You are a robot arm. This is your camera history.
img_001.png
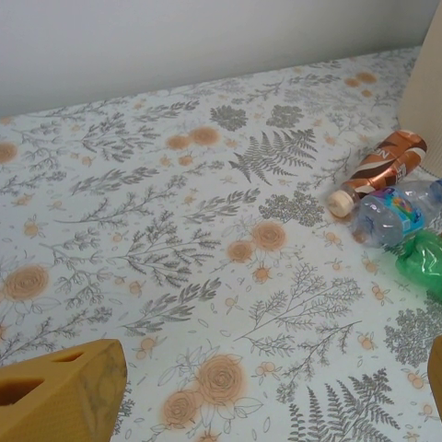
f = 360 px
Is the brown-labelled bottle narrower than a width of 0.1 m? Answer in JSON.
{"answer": true}
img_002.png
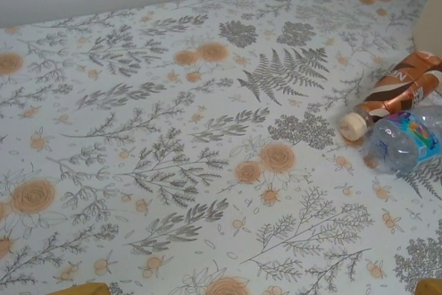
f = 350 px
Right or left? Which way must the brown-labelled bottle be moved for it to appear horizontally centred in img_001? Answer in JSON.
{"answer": "left"}
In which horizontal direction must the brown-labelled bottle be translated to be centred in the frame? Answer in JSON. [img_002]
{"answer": "left"}
